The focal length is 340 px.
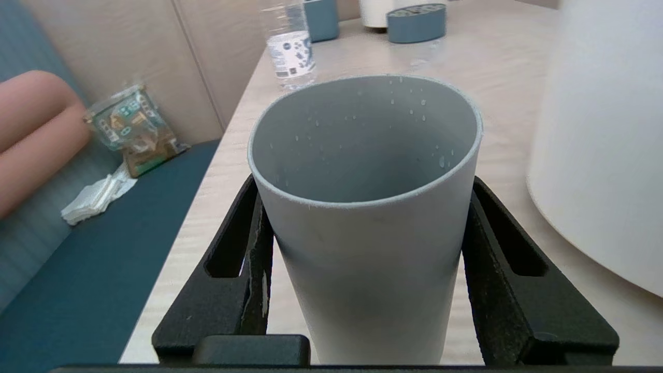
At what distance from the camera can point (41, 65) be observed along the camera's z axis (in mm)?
912

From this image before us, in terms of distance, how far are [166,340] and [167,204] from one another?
89.0cm

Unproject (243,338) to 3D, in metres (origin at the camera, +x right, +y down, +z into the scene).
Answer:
(-0.016, 0.027, 0.062)

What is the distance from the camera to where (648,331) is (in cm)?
16.1

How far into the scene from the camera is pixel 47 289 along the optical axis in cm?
69.9

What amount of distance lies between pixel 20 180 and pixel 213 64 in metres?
0.582

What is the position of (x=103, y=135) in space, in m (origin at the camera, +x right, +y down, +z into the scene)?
(-0.681, -0.172, 1.026)

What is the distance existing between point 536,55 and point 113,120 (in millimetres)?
1102

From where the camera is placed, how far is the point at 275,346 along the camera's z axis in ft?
0.200

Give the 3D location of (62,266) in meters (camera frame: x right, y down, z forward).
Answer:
(-0.583, 0.164, 0.745)

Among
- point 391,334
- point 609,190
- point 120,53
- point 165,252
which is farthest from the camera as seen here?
point 120,53

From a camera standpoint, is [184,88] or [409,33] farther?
[184,88]

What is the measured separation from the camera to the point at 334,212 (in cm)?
7.4

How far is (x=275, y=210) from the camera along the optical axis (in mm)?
87

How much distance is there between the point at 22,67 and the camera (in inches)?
33.67

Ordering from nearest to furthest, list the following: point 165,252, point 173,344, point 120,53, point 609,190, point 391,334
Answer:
point 173,344, point 391,334, point 609,190, point 165,252, point 120,53

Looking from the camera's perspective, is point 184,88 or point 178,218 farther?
point 184,88

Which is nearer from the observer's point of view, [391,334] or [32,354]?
[391,334]

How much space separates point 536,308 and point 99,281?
31.50 inches

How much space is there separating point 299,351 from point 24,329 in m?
0.804

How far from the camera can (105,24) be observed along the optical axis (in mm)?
967

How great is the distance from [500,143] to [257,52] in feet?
2.978

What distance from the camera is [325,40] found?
0.812 metres
